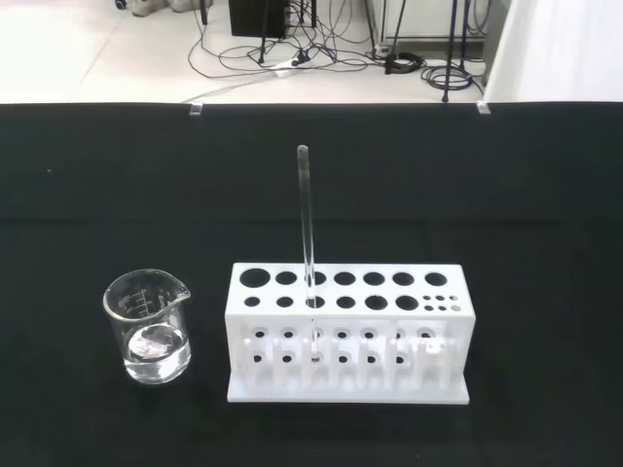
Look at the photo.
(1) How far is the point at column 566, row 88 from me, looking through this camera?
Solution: 157.3 centimeters.
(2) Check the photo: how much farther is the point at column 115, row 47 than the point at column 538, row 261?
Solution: 243.2 centimeters.
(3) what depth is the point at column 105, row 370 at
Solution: 60.2 centimeters.
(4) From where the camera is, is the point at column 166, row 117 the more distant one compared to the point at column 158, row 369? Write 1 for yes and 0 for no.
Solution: 1
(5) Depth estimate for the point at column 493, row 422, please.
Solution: 55.6 centimeters.
